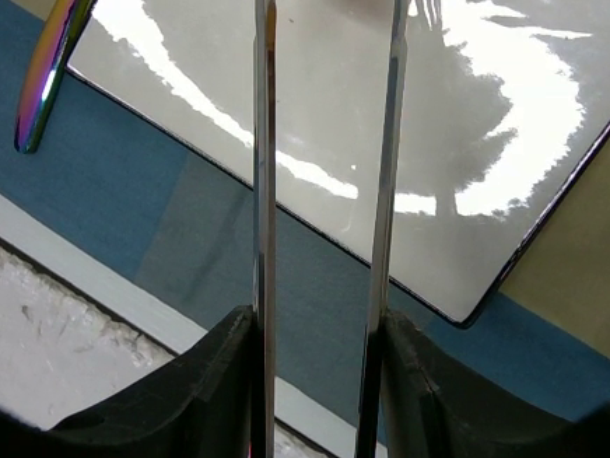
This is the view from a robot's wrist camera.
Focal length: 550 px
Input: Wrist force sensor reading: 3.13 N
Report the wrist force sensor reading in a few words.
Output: 3.13 N
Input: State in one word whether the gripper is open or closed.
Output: Open
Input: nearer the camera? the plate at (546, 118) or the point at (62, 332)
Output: The plate at (546, 118)
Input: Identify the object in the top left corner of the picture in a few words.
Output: A rainbow-coloured metallic utensil handle
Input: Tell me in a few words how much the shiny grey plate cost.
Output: Can't tell from the photo.
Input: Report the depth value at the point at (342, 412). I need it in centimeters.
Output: ~27.1 centimetres
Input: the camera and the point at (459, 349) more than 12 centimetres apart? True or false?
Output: True
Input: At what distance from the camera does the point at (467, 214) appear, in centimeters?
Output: ~22.6 centimetres
